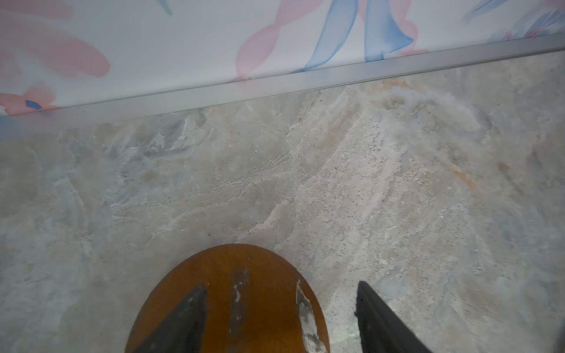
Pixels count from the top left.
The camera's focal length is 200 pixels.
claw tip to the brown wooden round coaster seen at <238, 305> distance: 30 millimeters
